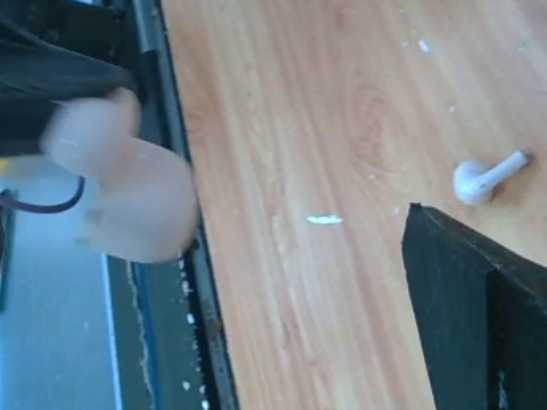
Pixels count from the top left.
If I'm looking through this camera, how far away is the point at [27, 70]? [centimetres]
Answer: around 18.9 centimeters
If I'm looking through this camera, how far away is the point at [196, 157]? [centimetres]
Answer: around 50.0 centimeters
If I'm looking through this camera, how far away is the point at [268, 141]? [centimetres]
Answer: around 42.5 centimeters
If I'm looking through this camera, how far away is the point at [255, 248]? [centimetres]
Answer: around 42.3 centimeters
